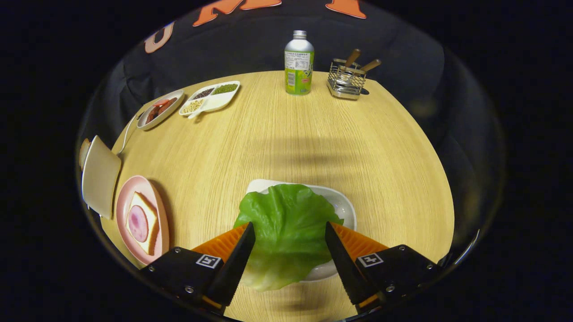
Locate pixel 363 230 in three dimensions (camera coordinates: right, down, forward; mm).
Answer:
(93, 95, 155)

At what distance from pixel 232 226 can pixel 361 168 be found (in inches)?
7.98

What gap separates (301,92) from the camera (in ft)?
0.972

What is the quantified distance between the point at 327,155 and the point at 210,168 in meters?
0.185

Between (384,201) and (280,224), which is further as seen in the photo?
(384,201)

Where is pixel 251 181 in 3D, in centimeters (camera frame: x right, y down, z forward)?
(-5.3, 2.3, 19.2)

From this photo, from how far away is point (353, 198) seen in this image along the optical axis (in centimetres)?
17.9

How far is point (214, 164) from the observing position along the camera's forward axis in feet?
0.704

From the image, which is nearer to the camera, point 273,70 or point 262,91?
point 262,91

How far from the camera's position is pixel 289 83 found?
0.913ft

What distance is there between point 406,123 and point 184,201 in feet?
1.646

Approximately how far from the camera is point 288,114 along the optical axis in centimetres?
26.8

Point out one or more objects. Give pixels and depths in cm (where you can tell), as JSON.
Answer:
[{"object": "pink plate", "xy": [130, 192]}, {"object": "shallow white tray", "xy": [343, 205], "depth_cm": 16.4}, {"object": "crinkled green lettuce leaf", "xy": [286, 228], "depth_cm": 13.5}, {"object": "round pale wooden desk", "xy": [313, 147], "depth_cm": 22.5}, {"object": "cream toaster", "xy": [101, 174]}]

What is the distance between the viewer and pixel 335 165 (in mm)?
207

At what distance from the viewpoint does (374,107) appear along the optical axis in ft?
0.960

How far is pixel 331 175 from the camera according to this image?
198 millimetres

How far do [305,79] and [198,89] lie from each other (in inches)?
15.78

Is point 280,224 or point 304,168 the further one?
point 304,168
